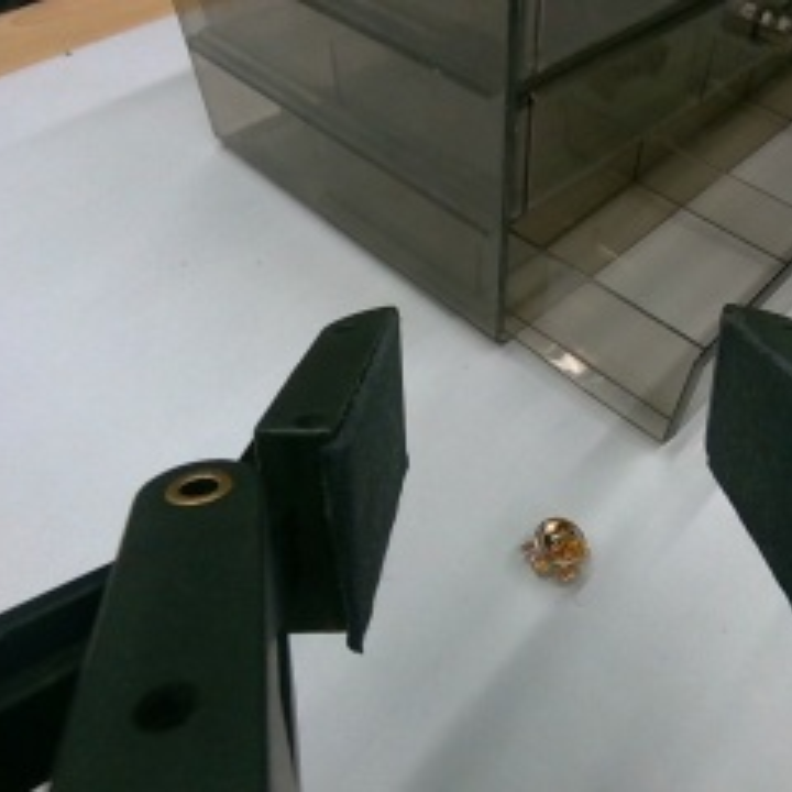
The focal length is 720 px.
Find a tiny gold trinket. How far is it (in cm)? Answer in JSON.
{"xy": [556, 549], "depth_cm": 14.7}
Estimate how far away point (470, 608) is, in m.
0.145
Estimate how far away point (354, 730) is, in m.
0.130
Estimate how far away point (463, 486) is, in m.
0.163
